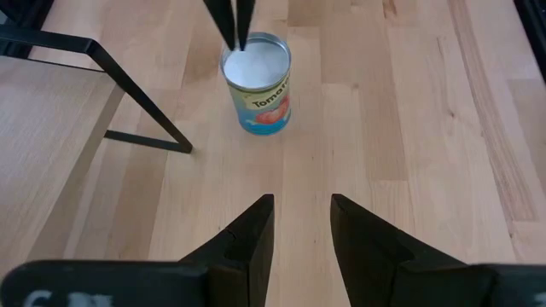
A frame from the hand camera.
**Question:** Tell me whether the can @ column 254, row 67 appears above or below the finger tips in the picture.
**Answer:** above

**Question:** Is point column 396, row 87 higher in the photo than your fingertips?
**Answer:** yes

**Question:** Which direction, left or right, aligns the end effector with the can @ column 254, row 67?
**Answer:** left

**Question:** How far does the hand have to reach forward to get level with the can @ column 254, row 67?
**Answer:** 17.1 centimeters

